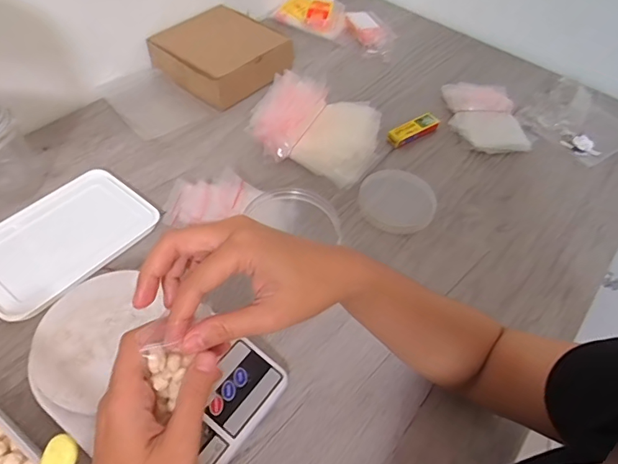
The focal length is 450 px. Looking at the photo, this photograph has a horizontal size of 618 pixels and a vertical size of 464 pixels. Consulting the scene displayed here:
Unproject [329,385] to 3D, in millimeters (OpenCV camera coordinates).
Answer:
(20, 149, 434)

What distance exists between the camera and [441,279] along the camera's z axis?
1.720 feet

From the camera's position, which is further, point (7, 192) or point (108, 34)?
point (108, 34)

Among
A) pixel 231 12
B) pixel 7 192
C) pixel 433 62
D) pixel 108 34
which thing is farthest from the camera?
pixel 433 62

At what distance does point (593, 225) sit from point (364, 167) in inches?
12.67

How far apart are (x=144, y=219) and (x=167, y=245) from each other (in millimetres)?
299

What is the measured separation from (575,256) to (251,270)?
0.493m

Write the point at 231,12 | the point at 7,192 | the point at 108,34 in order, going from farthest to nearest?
the point at 231,12
the point at 108,34
the point at 7,192

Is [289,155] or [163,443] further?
[289,155]

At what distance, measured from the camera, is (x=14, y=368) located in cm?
42.7

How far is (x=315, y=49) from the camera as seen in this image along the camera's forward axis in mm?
828

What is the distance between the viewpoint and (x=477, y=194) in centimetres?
63.4

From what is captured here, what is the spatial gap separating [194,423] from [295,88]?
48.3 cm

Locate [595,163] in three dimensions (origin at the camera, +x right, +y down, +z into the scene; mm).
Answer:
(447, -108, 697)

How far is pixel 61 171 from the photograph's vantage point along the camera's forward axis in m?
0.581

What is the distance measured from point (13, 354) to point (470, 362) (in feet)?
1.397

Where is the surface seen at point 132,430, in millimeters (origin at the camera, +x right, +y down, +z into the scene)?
(-93, 104, 236)

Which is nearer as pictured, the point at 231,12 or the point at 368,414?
the point at 368,414

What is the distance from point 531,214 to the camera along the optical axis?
0.614 meters

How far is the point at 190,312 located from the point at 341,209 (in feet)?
1.155

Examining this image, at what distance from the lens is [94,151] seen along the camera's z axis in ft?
1.998

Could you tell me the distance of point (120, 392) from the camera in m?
0.243

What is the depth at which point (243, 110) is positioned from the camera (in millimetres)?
677
